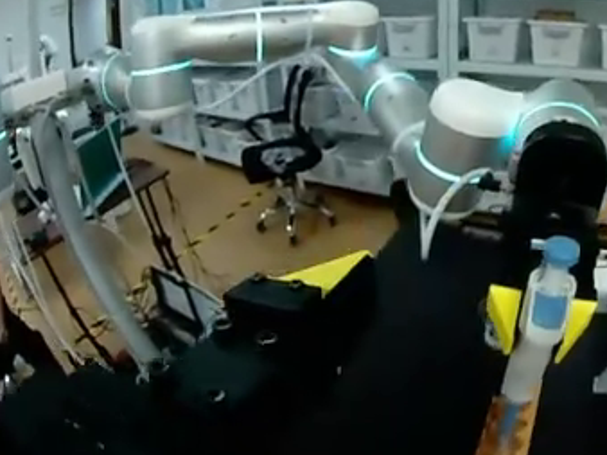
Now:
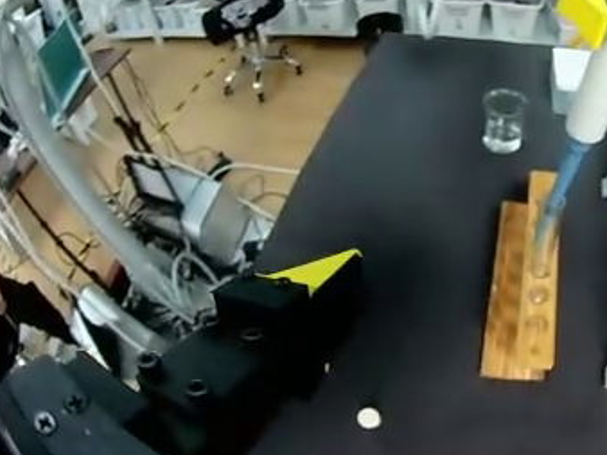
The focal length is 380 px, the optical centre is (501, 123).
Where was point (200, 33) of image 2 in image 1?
[239, 165]
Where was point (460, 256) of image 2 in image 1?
[446, 440]
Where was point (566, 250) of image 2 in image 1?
[547, 443]
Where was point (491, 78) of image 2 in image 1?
[499, 273]
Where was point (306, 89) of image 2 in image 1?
[338, 240]
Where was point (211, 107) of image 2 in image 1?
[242, 238]
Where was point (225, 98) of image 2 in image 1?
[258, 233]
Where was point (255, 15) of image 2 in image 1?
[292, 164]
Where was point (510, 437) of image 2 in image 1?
out of view
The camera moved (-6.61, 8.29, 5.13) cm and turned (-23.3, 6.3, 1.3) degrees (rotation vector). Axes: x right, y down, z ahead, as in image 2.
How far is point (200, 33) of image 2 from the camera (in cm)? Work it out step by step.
Match in image 1: (239, 165)
Lens distortion: too large to triangulate
Estimated depth ≈ 219.8 cm
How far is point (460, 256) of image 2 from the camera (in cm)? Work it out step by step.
Match in image 1: (446, 440)
Lens distortion: too large to triangulate
Estimated depth ≈ 46.3 cm
